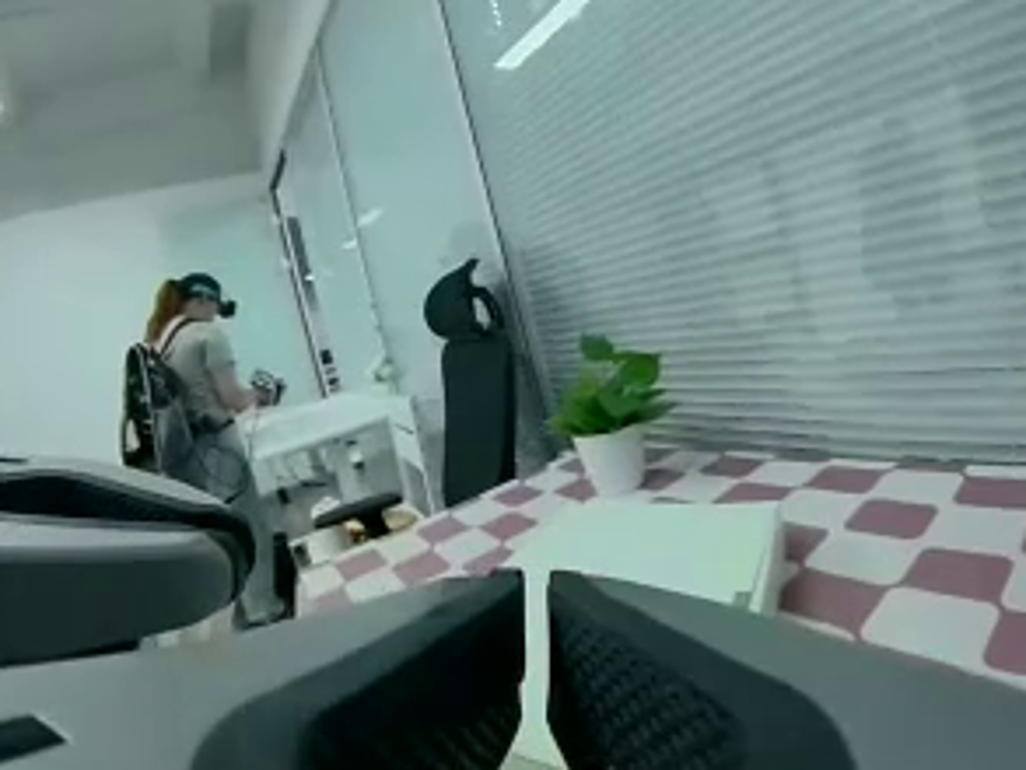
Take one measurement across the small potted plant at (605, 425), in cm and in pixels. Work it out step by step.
Actual size ≈ 19.2 cm
Endpoints: (588, 476), (632, 350)
Apparent size = √((632 - 588)² + (476 - 350)²) = 133 px
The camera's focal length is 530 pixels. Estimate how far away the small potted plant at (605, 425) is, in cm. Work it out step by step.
Depth = focal length × actual size / apparent size = 530 × 19.2 / 133 = 76.5 cm
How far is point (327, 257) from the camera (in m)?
2.659
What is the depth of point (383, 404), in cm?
202.3
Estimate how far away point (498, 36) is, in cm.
106.6
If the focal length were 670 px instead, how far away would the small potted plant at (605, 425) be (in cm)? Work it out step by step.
Depth = focal length × actual size / apparent size = 670 × 19.2 / 133 = 96.7 cm
